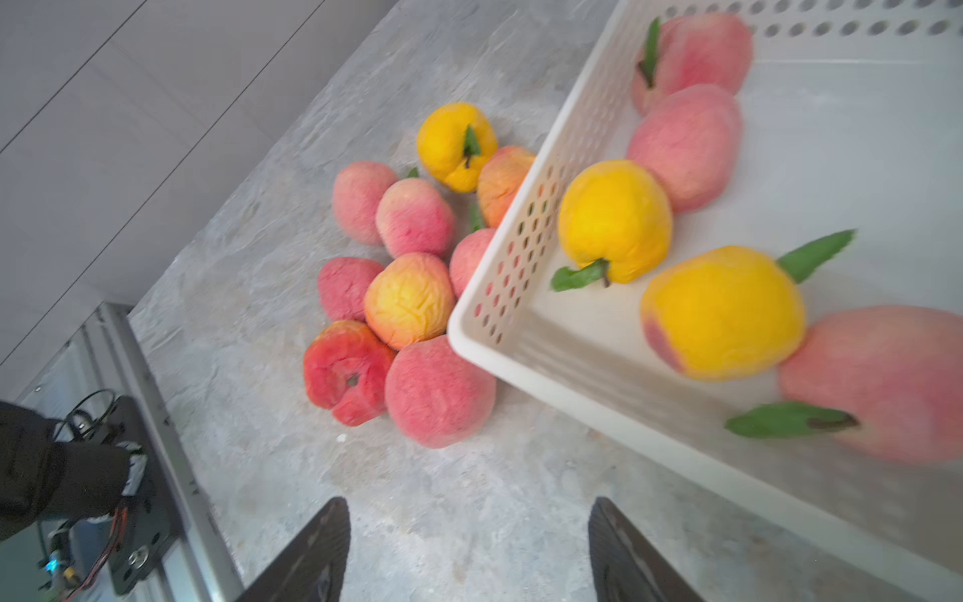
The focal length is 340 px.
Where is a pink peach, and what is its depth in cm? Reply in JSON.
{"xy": [439, 392], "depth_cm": 20.7}
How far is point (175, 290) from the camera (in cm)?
47.4
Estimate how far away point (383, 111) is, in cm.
46.4
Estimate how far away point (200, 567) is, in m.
0.289
